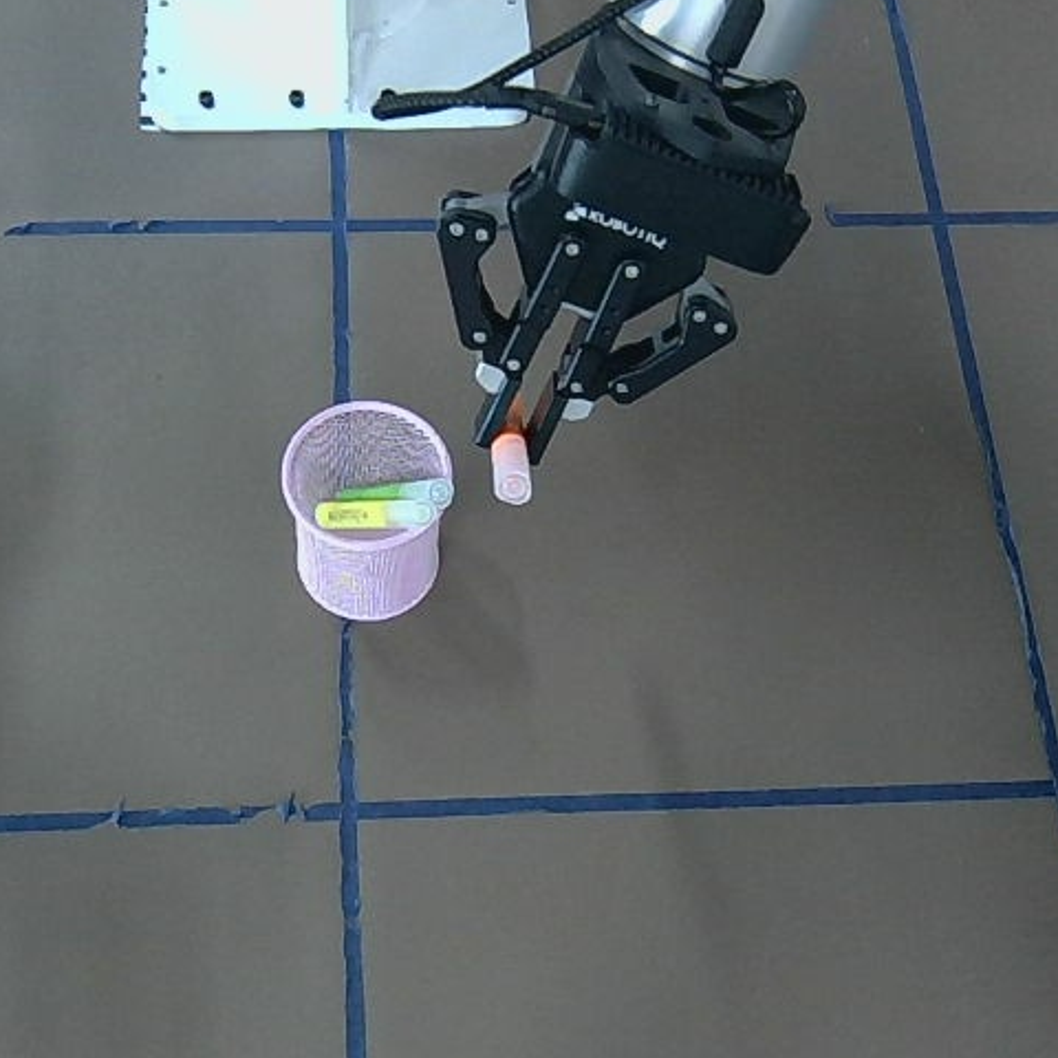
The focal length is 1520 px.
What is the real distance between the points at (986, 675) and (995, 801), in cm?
7.7
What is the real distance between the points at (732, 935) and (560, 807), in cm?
11.4
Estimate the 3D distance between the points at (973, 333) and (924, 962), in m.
0.416
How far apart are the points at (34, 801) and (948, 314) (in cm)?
64.5
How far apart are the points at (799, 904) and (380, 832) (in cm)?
23.0
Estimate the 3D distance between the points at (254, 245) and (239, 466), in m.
0.165
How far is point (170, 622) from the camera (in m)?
0.878
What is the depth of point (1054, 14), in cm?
110.7
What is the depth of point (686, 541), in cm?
91.5
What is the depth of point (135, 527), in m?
0.897
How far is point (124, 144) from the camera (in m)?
1.016
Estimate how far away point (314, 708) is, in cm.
85.8
